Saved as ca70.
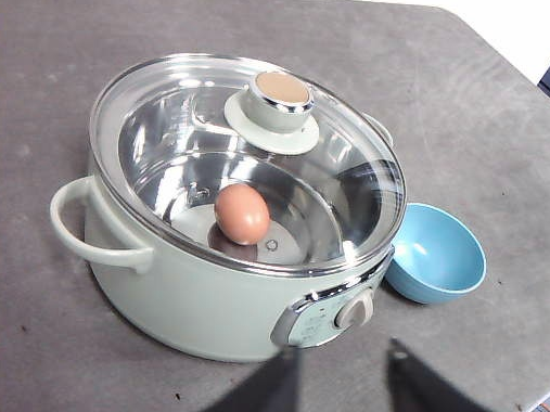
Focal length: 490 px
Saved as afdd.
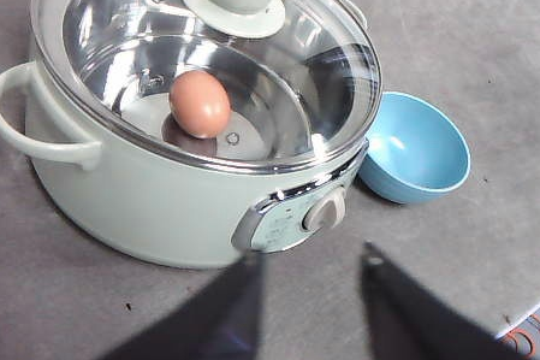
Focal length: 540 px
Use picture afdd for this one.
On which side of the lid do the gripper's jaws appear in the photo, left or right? right
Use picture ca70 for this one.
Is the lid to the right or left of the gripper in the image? left
